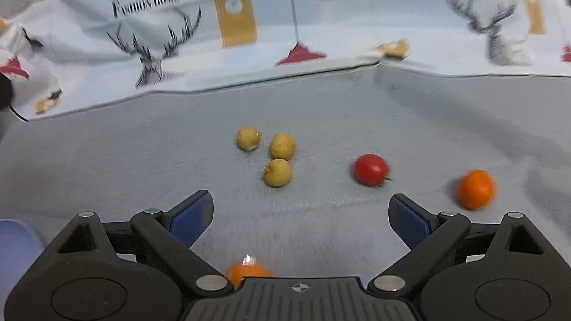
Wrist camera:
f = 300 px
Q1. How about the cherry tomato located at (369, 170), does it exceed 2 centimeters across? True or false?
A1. True.

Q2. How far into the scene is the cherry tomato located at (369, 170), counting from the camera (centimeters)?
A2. 27.1 centimeters.

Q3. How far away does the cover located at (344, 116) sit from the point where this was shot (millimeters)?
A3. 348 millimeters.

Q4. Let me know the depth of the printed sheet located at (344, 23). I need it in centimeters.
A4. 48.5 centimeters.

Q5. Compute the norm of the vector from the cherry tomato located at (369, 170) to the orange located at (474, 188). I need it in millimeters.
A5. 101 millimeters.

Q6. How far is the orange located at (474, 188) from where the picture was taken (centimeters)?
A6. 23.7 centimeters.

